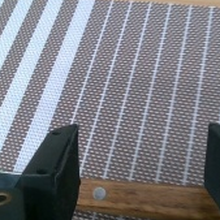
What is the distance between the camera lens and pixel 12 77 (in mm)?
177

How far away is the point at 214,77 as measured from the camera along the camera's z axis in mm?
155

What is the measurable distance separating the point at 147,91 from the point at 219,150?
2.95 inches

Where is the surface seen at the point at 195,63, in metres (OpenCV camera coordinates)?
(0.049, -0.027, 0.161)

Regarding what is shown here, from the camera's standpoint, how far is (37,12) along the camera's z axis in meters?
0.20

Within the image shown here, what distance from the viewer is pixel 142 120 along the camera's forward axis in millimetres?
150

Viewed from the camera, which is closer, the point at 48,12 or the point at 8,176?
the point at 8,176

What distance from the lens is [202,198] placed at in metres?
0.10

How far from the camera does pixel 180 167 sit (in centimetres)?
13.6

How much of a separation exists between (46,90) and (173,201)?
0.329 ft

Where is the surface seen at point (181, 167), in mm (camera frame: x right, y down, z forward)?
(35, 28, 136)

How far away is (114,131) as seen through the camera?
0.492ft

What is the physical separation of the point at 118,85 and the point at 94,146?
0.04 meters

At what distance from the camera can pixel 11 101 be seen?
6.67 inches

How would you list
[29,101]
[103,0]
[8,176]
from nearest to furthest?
[8,176], [29,101], [103,0]

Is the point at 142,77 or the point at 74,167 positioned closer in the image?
the point at 74,167

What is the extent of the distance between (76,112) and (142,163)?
0.05m

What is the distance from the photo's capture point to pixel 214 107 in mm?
147

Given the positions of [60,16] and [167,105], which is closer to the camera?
[167,105]

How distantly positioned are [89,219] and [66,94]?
71mm

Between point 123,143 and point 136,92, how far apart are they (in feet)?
0.10

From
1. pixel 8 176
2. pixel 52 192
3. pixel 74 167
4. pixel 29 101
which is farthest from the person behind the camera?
pixel 29 101

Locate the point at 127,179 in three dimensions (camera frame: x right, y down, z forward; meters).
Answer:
(0.008, 0.034, 0.137)
